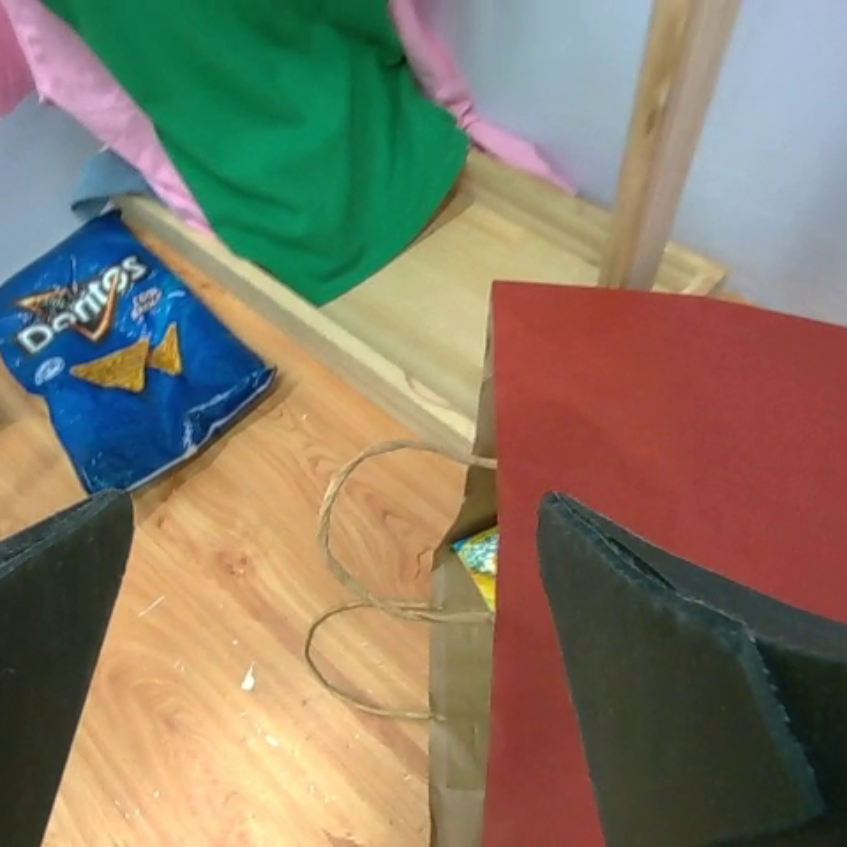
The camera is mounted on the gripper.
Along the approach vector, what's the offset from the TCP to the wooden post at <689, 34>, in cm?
21.3 cm
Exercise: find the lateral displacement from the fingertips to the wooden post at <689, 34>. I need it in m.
0.139 m right
